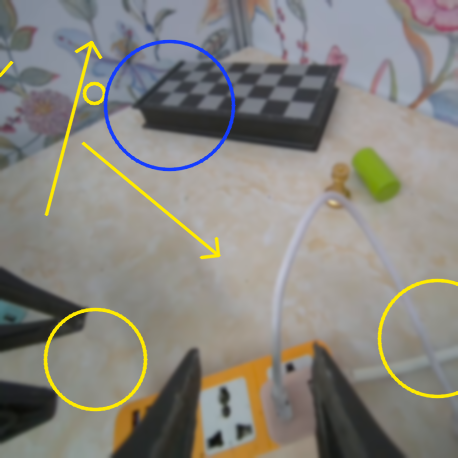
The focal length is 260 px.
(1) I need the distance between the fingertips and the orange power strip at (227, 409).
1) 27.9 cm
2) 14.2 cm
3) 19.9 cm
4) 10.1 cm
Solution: 4
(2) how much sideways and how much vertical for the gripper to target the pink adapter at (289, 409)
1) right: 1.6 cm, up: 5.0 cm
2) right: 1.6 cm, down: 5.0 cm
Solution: 2
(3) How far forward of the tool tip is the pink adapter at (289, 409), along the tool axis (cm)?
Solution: 1.4 cm
